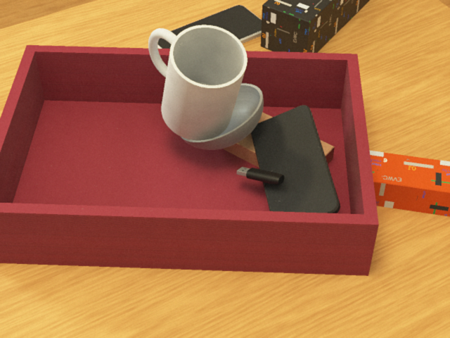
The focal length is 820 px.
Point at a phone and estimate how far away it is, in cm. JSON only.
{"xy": [297, 163], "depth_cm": 85.3}
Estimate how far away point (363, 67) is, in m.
1.035
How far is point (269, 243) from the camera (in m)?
0.771
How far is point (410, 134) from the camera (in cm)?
94.5
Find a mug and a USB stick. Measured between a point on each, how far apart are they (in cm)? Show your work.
Mug: pixel (202, 65), depth: about 87.9 cm
USB stick: pixel (261, 175), depth: about 84.4 cm
Offset in the image plane: about 13.3 cm
Depth offset = 87.9 - 84.4 = 3.5 cm
Total distance = sqrt(offset in the image plane^2 + depth offset^2) = sqrt(13.3^2 + 3.5^2) = 13.8 cm
